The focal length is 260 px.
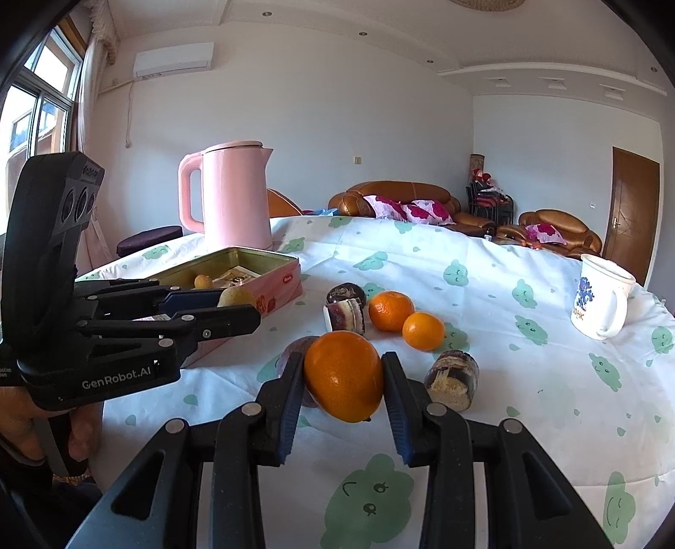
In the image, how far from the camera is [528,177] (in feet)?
10.24

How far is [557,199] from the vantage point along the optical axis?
2.76 m

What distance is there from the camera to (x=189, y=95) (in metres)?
1.76

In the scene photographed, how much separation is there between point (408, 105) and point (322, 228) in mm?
3524

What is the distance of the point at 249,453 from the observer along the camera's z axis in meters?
0.06

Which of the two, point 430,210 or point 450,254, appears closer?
point 450,254

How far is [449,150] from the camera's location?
11.869 ft

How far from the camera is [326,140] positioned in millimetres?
2661

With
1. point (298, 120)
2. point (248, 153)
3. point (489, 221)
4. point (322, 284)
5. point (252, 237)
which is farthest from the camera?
point (489, 221)

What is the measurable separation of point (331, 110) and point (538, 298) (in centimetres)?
296.9

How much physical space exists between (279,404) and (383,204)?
2653 mm

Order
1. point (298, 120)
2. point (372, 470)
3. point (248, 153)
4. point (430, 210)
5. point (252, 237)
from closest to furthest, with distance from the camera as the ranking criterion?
point (372, 470) → point (248, 153) → point (252, 237) → point (298, 120) → point (430, 210)

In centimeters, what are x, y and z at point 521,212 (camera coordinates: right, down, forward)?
(294.7, -105.4, 337.3)

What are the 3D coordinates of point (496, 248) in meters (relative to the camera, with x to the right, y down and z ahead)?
(0.278, -0.049, 0.398)

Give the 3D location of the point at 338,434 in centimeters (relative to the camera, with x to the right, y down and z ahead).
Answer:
(0.0, 10.3, 14.6)

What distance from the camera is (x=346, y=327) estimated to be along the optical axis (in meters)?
0.24

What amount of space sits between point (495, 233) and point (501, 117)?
2.24 m

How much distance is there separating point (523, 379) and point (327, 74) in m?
3.27

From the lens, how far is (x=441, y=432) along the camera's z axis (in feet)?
0.20

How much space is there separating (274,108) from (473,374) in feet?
9.39

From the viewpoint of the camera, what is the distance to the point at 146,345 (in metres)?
0.09

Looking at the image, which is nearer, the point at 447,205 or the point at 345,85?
the point at 345,85

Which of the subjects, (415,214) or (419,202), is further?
(419,202)
